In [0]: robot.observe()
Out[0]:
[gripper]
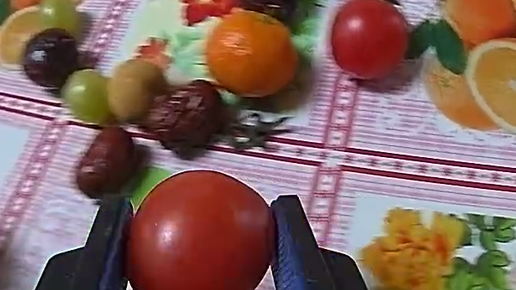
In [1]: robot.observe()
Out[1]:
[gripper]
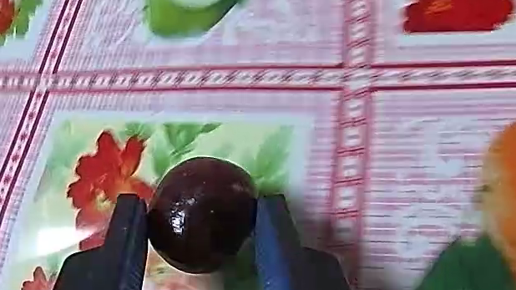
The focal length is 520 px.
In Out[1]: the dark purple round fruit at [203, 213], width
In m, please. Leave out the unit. 0.026
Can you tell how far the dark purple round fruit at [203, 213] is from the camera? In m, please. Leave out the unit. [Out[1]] 0.118
